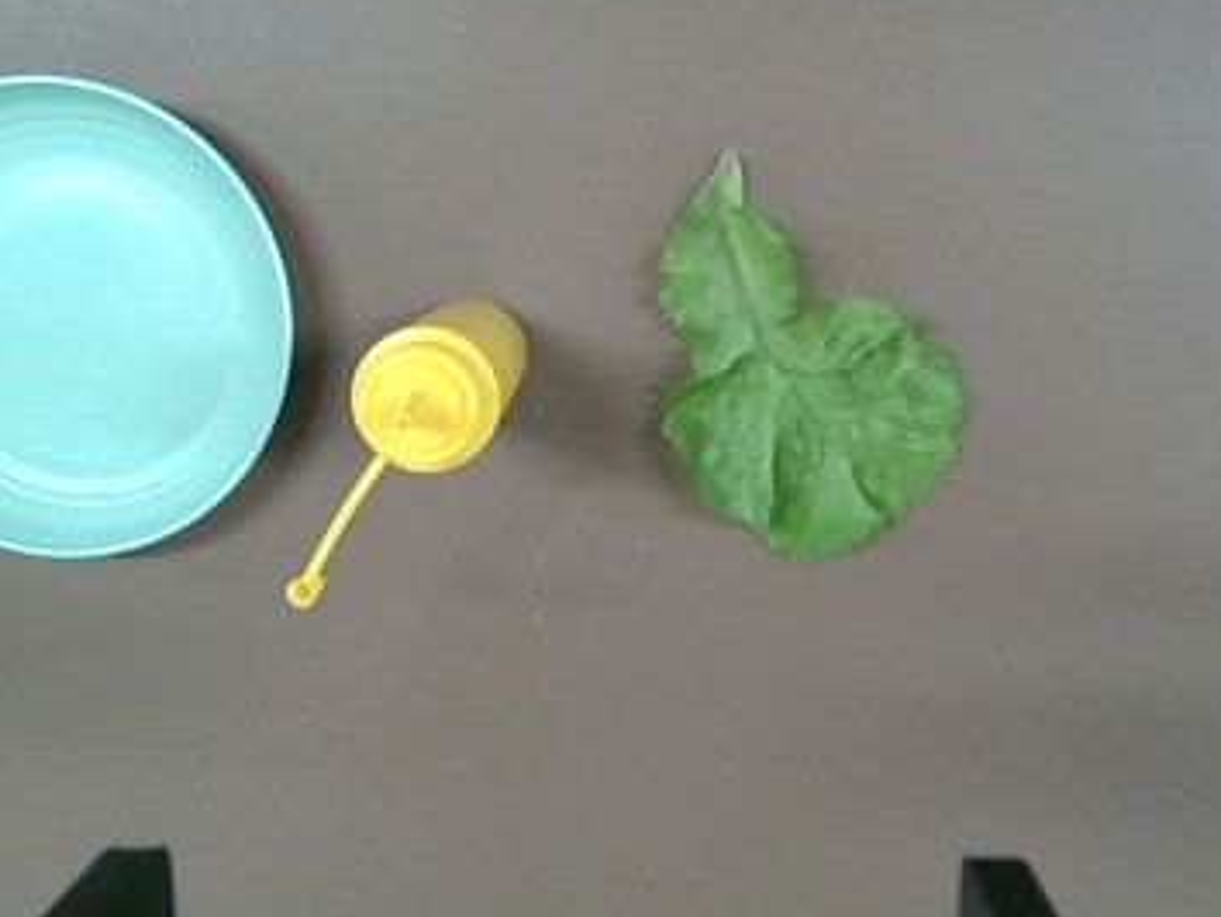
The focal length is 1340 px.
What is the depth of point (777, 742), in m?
0.595
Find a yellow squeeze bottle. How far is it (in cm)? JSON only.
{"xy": [432, 380], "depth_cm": 41.8}
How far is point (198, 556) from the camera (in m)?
0.586
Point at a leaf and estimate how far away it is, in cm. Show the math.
Pixel: (815, 415)
Edge pixels: (663, 275), (910, 501)
Span in the image = sqrt((910 - 663)^2 + (501 - 275)^2) = 335 px
Actual span ≈ 14.2 cm
Distance from the camera = focal length * actual span / span in the image = 1340 * 14.2 / 335 = 56.8 cm
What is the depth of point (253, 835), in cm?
60.8
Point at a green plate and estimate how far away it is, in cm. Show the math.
Pixel: (50, 274)
Edge pixels: (53, 77), (53, 553)
Span in the image = 553 - 77 = 476 px
Actual span ≈ 19.7 cm
Distance from the camera = focal length * actual span / span in the image = 1340 * 19.7 / 476 = 55.5 cm
